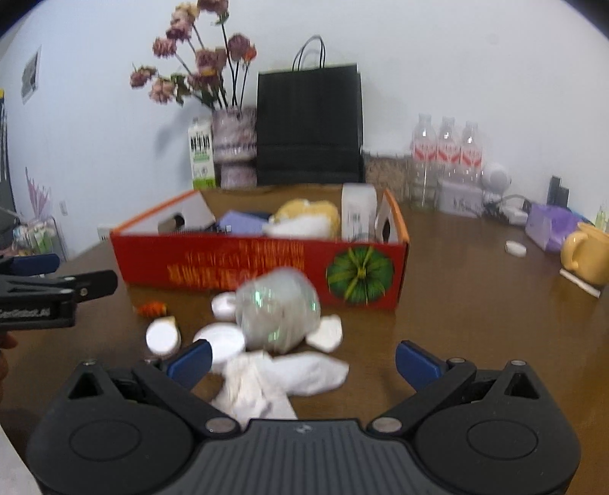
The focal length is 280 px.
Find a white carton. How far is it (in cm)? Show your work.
Location: (357, 216)
Opposite edges: (341, 212), (376, 212)
Span in the image = 376 - 341 = 35 px
Real span ~ 4.4 cm
Depth = focal length * real span / span in the image = 280 * 4.4 / 35 = 35.2 cm
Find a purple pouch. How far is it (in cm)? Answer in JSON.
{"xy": [239, 222], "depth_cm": 39.4}
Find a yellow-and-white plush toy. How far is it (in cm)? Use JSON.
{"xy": [308, 220], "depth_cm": 35.0}
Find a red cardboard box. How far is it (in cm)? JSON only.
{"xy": [228, 262], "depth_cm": 26.6}
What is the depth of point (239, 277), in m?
0.27
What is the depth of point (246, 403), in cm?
15.7
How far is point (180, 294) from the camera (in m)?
0.30
